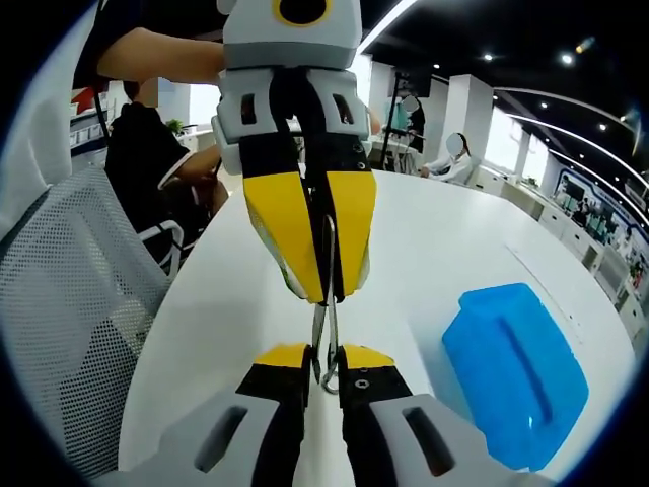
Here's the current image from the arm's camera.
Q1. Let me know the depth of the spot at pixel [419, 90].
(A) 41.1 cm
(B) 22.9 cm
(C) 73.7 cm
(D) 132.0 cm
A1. (D)

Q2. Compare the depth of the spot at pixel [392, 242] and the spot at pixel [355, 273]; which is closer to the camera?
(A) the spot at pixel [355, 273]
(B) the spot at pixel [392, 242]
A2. (A)

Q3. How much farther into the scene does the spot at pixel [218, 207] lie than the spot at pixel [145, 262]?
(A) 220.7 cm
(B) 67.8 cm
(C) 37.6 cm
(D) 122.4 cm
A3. (B)

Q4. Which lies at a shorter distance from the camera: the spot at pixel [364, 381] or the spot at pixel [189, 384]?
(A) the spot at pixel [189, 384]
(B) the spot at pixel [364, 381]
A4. (B)

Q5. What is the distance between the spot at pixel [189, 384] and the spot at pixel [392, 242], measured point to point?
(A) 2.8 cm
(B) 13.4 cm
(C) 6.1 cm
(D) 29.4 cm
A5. (D)

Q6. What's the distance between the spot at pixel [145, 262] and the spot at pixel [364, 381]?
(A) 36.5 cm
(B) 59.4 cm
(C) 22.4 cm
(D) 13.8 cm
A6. (C)

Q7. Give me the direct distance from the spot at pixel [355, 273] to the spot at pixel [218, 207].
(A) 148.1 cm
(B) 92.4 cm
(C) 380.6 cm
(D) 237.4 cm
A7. (B)

